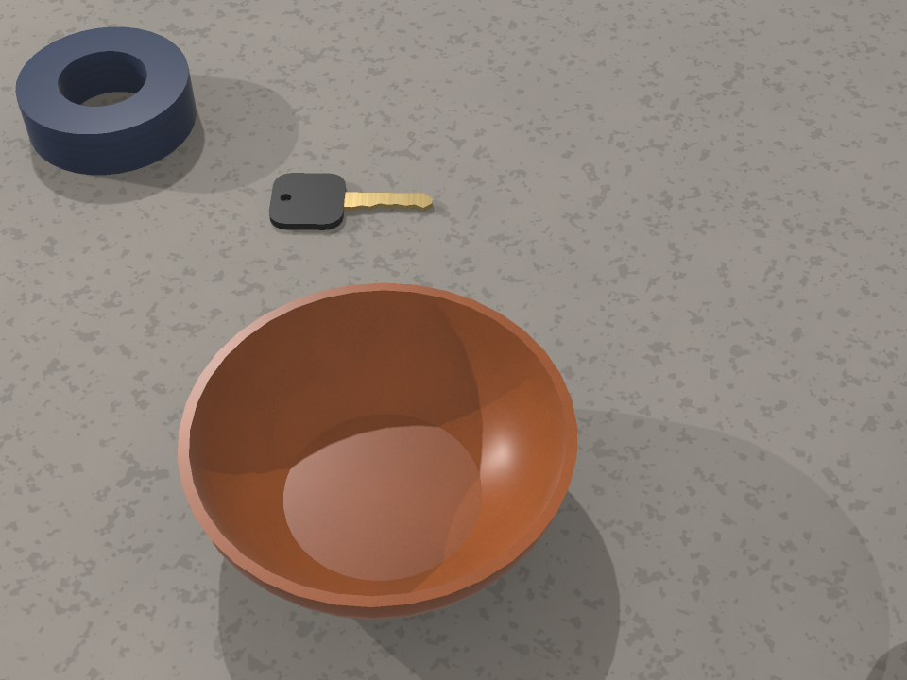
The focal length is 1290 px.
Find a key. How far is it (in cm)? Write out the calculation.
Position in the image: (328, 201)
Opposite edges: (270, 201), (432, 201)
Apparent span = 432 - 270 = 162 px
True span ≈ 5.6 cm
Depth = focal length * true span / apparent span = 1290 * 5.6 / 162 = 44.6 cm
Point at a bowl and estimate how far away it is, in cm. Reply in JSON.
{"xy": [378, 450], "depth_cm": 38.0}
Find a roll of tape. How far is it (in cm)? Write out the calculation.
Position in the image: (110, 127)
Opposite edges: (22, 117), (191, 84)
Apparent span = sqrt((191 - 22)^2 + (117 - 84)^2) = 172 px
True span ≈ 6.0 cm
Depth = focal length * true span / apparent span = 1290 * 6.0 / 172 = 45.0 cm
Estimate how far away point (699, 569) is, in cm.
35.9
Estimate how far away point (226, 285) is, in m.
0.428
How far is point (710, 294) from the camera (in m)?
0.426
